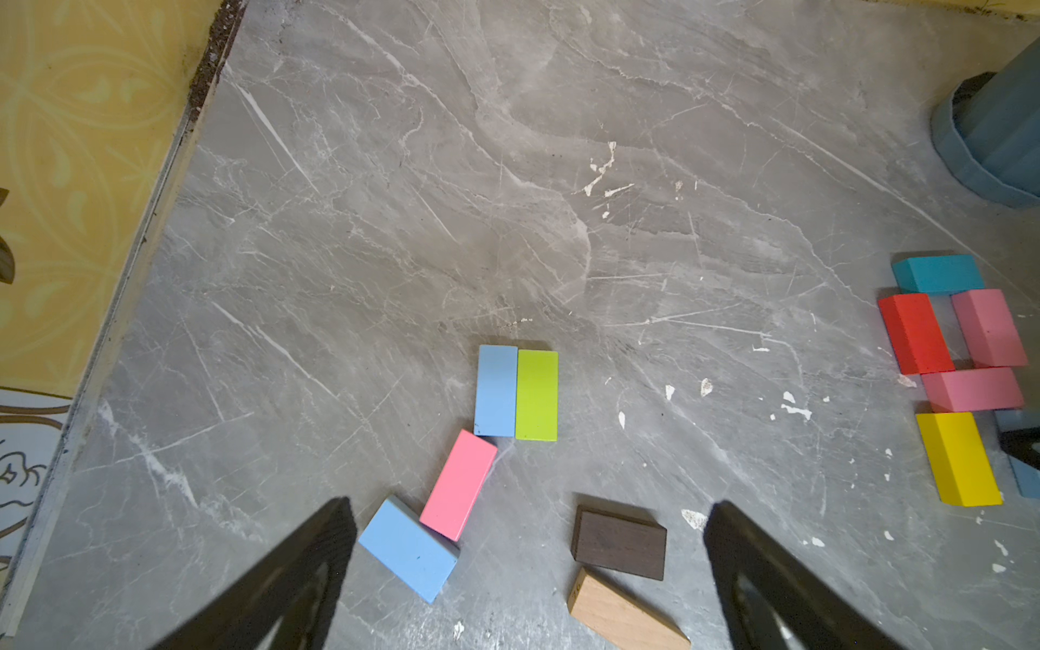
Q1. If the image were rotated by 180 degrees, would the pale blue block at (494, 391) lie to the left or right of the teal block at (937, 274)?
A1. right

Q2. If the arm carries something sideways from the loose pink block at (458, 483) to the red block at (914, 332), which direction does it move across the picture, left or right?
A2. right

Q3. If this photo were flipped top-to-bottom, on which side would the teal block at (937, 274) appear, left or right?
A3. right

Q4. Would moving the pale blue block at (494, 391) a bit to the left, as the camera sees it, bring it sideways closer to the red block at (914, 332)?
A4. no

